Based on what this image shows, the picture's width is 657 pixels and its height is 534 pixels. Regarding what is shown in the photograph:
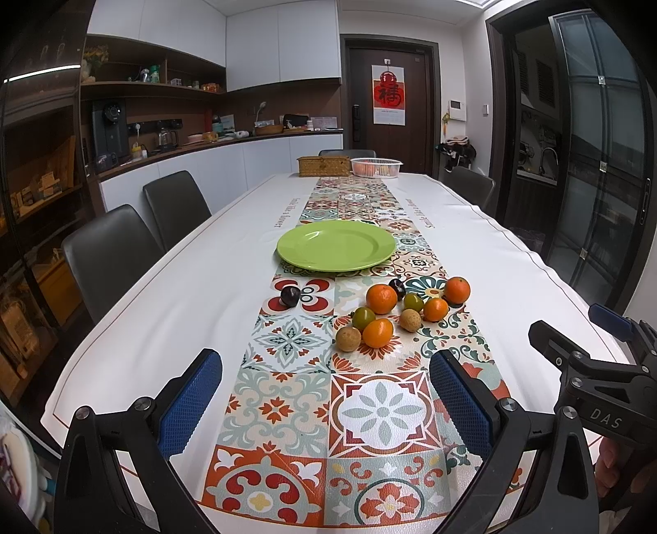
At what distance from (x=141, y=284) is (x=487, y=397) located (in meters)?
0.534

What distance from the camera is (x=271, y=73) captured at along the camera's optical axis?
1575 mm

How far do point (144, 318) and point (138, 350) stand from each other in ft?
0.243

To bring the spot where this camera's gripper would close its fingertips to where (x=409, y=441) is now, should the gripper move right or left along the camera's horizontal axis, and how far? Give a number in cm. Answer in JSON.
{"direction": "right", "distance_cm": 7.2}

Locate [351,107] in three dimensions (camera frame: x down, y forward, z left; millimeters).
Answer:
(-1705, 2075, -254)

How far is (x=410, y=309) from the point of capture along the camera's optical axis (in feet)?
0.950

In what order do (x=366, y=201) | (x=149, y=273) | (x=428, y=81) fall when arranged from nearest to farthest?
(x=149, y=273) → (x=366, y=201) → (x=428, y=81)

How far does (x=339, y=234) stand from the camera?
52.5cm

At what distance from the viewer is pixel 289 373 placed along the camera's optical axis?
248 mm

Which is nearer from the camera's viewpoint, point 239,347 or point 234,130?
point 239,347

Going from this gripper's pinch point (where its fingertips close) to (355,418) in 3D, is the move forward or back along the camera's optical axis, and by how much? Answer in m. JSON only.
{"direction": "forward", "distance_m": 0.070}

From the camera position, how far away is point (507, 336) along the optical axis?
263 mm

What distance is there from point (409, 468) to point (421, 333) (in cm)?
16.5

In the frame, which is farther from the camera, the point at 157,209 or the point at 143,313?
the point at 157,209

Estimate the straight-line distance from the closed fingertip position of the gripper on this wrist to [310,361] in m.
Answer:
0.142

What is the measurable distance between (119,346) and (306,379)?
0.282m

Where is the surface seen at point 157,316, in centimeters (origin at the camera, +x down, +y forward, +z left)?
(5.7, 32.6, 25.9)

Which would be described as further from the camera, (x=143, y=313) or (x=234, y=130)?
(x=234, y=130)

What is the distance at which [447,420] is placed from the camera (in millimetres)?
186

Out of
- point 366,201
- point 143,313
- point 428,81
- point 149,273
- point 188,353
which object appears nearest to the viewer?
point 188,353

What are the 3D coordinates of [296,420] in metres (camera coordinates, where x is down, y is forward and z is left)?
(0.127, 0.202, 0.026)

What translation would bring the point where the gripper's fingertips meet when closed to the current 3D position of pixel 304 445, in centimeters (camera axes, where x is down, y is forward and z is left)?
(10.6, 5.0, 1.8)

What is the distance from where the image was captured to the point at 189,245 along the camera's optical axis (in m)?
0.544

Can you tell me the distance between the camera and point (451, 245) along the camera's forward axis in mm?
490

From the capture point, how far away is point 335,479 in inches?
5.98

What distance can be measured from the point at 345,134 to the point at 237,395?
2360mm

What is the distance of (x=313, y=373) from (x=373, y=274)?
0.205 m
